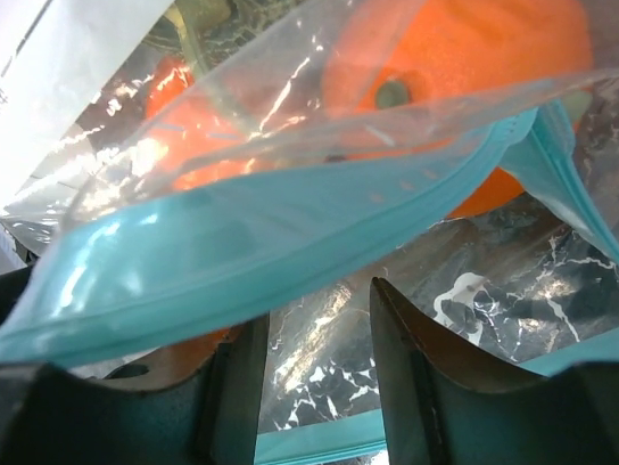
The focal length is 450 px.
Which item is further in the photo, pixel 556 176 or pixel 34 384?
pixel 556 176

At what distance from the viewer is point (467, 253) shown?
0.576 feet

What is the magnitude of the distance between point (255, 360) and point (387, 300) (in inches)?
1.51

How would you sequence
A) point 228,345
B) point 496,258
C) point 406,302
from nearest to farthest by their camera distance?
1. point 228,345
2. point 406,302
3. point 496,258

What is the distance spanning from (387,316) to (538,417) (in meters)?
0.07

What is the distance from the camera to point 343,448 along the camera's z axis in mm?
155

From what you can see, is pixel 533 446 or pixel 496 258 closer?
pixel 533 446

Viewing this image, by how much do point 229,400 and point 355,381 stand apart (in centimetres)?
15.9

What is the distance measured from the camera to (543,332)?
165mm

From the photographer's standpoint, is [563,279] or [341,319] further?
[341,319]

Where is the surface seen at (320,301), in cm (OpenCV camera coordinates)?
(0.6, 3.6, 23.5)

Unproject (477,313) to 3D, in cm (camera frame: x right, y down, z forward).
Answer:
(6.9, 3.3, 18.0)

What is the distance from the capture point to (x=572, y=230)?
0.488 feet

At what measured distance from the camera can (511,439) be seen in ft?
0.15

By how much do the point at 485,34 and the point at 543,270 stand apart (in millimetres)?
85

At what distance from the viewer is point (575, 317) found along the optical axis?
156 mm

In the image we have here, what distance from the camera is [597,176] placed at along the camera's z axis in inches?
5.51

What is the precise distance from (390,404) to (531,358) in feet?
0.31

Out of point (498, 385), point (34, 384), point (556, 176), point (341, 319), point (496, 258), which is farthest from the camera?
point (341, 319)

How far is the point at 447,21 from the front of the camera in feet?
0.42

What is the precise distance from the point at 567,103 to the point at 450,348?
96 mm

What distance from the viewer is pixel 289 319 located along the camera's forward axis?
25.4cm

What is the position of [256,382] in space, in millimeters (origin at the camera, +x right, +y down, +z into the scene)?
(-14, 40, 119)
